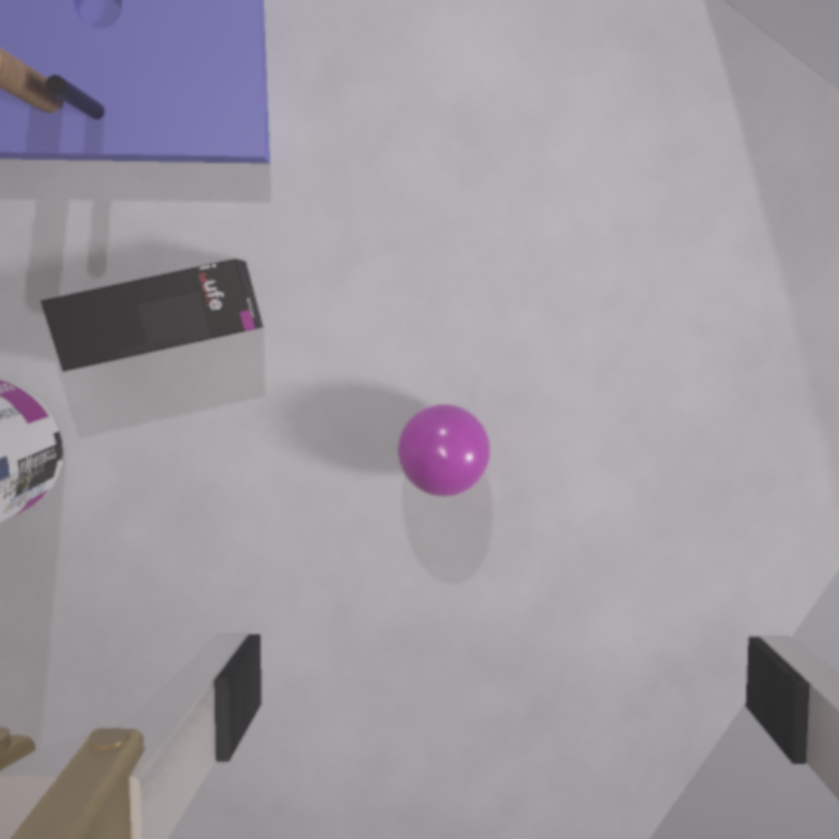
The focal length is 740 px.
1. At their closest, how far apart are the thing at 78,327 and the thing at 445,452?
3in
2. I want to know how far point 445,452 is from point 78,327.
7in
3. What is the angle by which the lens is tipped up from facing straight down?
9 degrees
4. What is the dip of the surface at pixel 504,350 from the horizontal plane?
0 degrees
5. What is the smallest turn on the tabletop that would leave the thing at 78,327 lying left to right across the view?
13 degrees
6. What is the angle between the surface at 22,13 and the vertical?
90 degrees
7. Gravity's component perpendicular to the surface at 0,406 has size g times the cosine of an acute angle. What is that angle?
90 degrees
